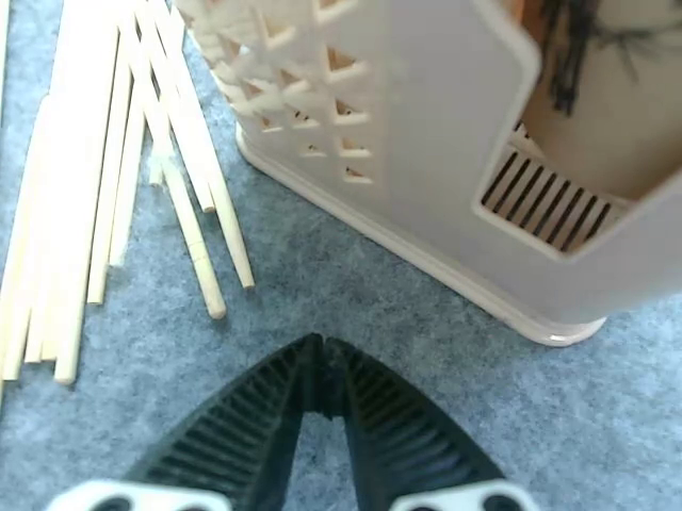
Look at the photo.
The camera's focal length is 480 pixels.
How far is pixel 259,170 from me, looking through this camera (cm)?
Answer: 17.8 cm.
Tell me the distance between the camera and pixel 614,380. (Unit: cm)
Answer: 15.1 cm.
Does pixel 124,66 sit beyond the 39 cm mark from the camera?
Answer: No.
Say whether pixel 330,128 is located less than 20 cm from the camera that shot this.
Answer: Yes.
Which object lies further away from the lens, pixel 211,481 or pixel 335,268?
Answer: Pixel 335,268.
